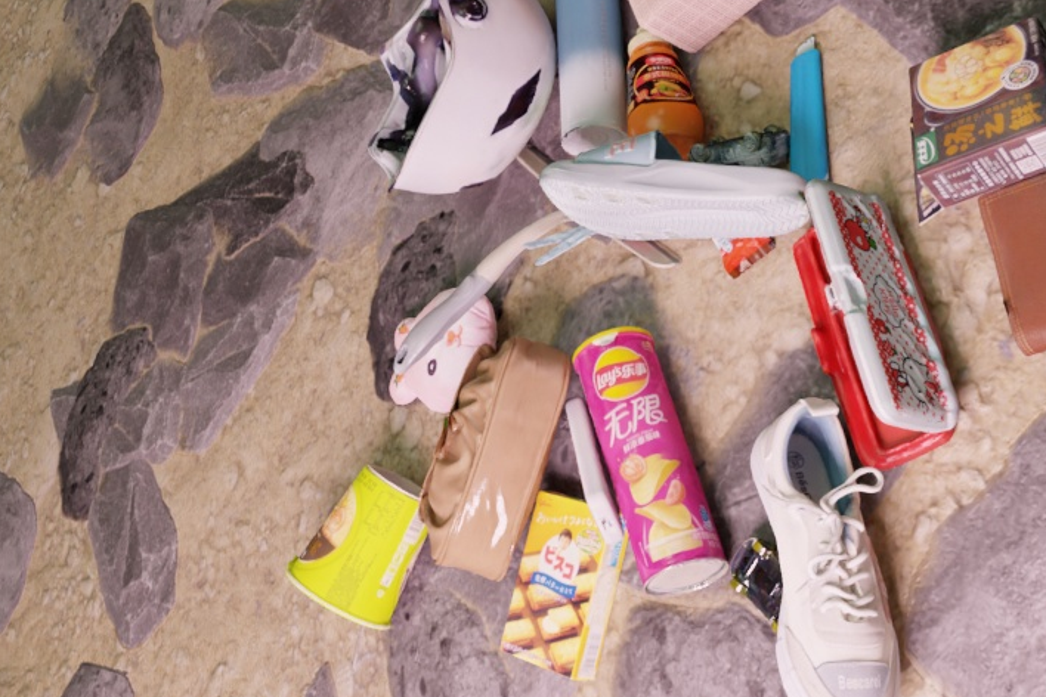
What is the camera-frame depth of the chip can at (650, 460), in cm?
109.3
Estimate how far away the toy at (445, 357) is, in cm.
131.3
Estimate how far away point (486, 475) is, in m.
1.12
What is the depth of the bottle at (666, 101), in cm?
121.8
